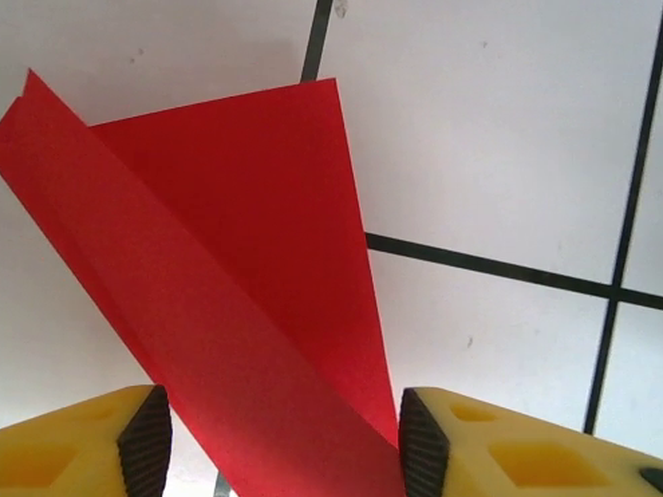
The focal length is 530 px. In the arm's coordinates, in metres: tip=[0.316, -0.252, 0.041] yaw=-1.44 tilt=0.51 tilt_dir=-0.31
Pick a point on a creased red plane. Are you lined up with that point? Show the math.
Creased red plane: pixel (240, 255)
Going straight down, the gripper lands at: (250, 357)
Error right in the picture: about -0.003 m
Error up in the picture: about 0.026 m
Picture right, in the arm's axes = (cos(yaw), sin(yaw)) = (cos(-1.44), sin(-1.44)) = (0.130, -0.991)
Picture up, in the arm's axes = (-sin(yaw), cos(yaw)) = (0.991, 0.130)
Move = error right * picture right + error up * picture up = -0.003 * (0.130, -0.991) + 0.026 * (0.991, 0.130) = (0.025, 0.006) m
New position = tip + move = (0.316, -0.252) + (0.025, 0.006) = (0.341, -0.246) m
Length of the move = sqrt(0.025^2 + 0.006^2) = 0.026 m
Lined up (within 0.02 m)? 0.026 >= 0.02, so no
